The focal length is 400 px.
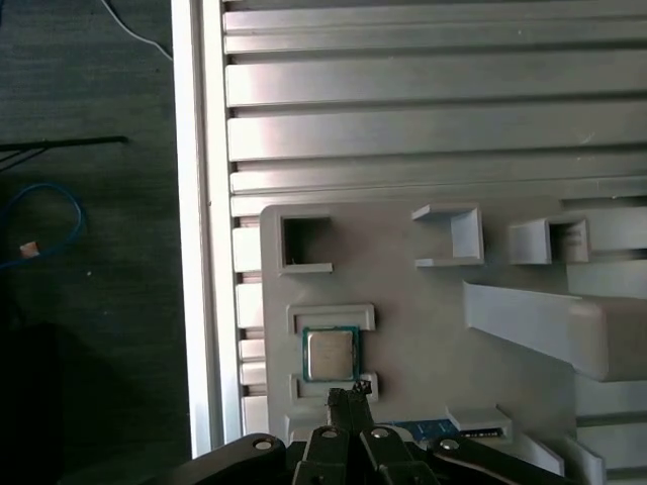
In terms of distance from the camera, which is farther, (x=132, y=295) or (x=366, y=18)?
(x=132, y=295)

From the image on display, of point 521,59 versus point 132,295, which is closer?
point 521,59

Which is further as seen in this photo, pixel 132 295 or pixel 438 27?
pixel 132 295

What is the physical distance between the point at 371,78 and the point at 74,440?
127.0 centimetres

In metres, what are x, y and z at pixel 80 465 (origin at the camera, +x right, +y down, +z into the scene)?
(-0.672, 0.604, 1.100)

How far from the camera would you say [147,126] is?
1.141 m

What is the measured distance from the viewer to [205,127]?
293mm

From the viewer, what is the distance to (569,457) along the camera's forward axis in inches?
10.35

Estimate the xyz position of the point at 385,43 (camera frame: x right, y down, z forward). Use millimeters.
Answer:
(47, -151, 295)

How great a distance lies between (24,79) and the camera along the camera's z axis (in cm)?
115.0

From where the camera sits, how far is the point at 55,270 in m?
1.122

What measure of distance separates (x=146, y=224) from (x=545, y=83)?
3.498 ft

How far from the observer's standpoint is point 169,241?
3.697ft

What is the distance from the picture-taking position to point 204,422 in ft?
0.927

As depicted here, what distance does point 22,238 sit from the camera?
112.5 centimetres

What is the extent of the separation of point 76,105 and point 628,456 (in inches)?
54.62

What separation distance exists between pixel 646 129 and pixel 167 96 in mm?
1145
